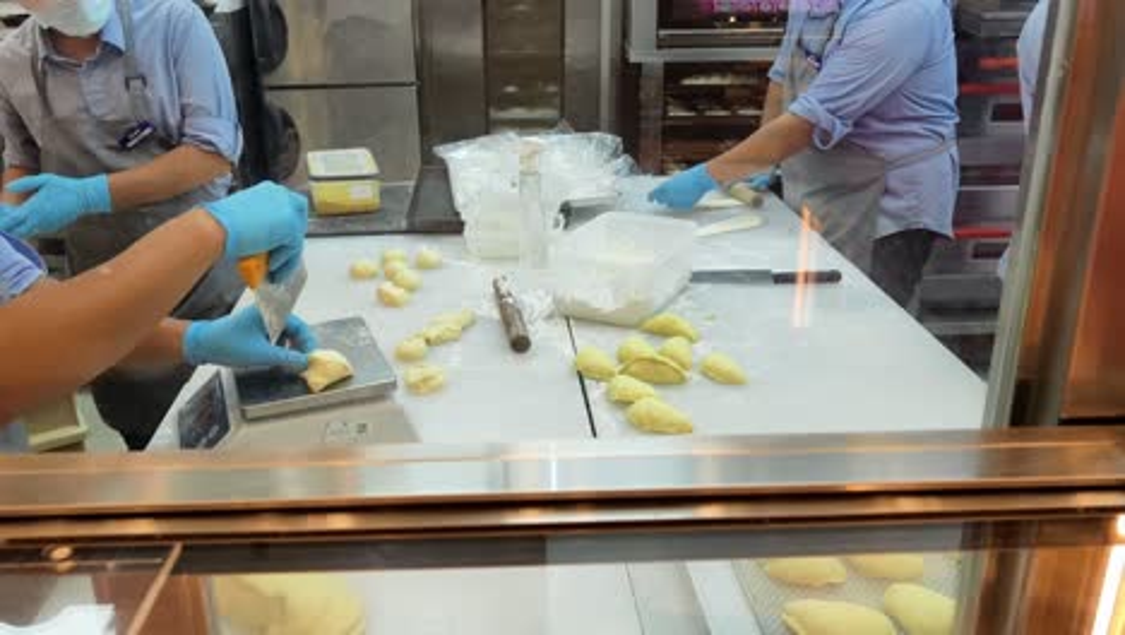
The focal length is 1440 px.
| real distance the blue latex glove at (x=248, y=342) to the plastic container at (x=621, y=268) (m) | 0.72 |
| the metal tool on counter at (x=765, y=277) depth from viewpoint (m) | 2.70 |
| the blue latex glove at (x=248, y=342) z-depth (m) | 2.16 |
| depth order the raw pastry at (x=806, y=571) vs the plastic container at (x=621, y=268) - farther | plastic container |
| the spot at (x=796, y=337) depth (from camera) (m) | 2.49 |
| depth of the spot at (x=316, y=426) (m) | 2.00 |
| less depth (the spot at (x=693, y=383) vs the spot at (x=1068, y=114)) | spot at (x=1068, y=114) |
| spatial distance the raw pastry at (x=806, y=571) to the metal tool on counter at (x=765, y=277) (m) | 1.17 |
